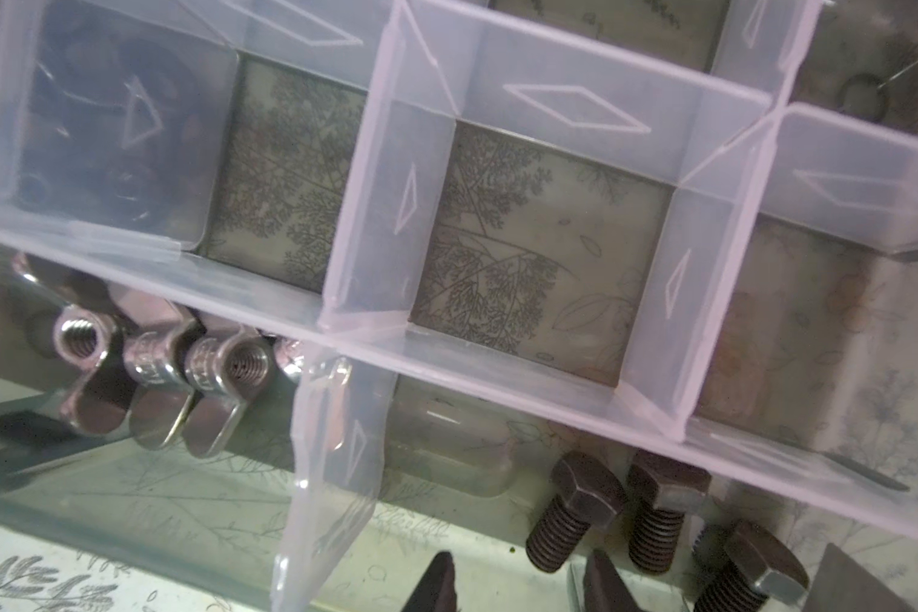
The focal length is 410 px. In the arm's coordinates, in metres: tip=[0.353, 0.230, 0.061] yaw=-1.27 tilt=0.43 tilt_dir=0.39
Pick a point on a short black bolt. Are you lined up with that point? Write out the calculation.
Short black bolt: at (589, 502)
Spot straight below the gripper: (521, 497)
Gap right in the image ≈ 0.020 m
Gap up in the image ≈ 0.007 m
Image right, in the arm's axes = (cos(yaw), sin(yaw)) = (cos(-1.27), sin(-1.27)) = (0.296, -0.955)
Image up, in the arm's axes = (-sin(yaw), cos(yaw)) = (0.955, 0.296)
Move = gap right · image right + gap up · image up = 0.020 · (0.296, -0.955) + 0.007 · (0.955, 0.296) = (0.013, -0.017) m
Goal = tip + move = (0.353, 0.230) + (0.013, -0.017) = (0.366, 0.213) m
Length of the move = √(0.013² + (-0.017)²) = 0.021 m
Lined up (within 0.02 m)? 0.021 ≥ 0.02, so no
